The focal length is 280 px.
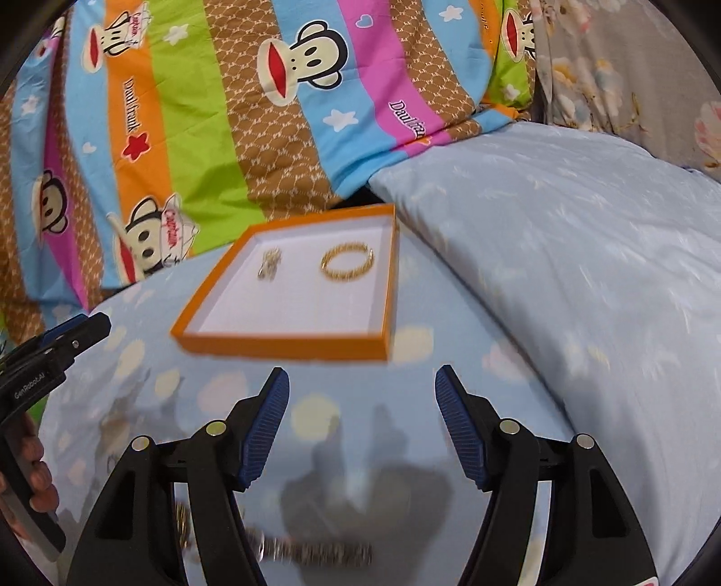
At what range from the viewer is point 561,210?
0.25 metres

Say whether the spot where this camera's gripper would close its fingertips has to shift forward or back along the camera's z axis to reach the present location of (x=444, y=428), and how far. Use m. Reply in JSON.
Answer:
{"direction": "forward", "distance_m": 0.027}

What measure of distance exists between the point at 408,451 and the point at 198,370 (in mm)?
197

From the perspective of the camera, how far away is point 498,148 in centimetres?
42.5

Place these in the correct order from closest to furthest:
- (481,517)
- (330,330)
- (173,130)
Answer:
1. (481,517)
2. (330,330)
3. (173,130)

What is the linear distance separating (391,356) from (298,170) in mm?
365

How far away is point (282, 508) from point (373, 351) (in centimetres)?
12.4

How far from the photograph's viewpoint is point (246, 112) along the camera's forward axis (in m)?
0.41

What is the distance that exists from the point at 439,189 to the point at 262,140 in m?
0.34

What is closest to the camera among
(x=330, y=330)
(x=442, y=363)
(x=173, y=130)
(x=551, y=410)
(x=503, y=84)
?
(x=551, y=410)

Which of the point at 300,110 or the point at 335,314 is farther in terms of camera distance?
the point at 300,110

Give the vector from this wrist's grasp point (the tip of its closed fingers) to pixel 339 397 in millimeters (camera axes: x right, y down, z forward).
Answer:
(-17, 29, 58)

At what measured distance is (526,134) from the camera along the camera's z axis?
504 mm

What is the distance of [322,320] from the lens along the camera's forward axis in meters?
0.25

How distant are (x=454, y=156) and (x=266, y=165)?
328 mm

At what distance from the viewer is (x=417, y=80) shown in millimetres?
468

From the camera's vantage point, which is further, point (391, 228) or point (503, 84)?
point (503, 84)

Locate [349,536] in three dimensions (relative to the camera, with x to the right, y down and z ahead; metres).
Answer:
(-0.007, 0.130, 0.117)

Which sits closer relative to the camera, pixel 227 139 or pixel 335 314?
pixel 335 314

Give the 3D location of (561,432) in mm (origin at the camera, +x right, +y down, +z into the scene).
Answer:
(128, 83, 132)

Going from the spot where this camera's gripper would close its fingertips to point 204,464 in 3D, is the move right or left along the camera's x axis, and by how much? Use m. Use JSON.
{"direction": "left", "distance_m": 0.043}

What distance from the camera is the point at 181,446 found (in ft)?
0.22

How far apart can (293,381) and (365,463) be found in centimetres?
8.5

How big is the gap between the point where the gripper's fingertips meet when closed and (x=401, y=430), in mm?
59

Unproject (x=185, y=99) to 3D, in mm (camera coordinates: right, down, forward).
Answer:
(-364, -421, 372)

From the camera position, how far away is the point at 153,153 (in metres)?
0.39

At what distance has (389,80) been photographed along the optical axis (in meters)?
0.45
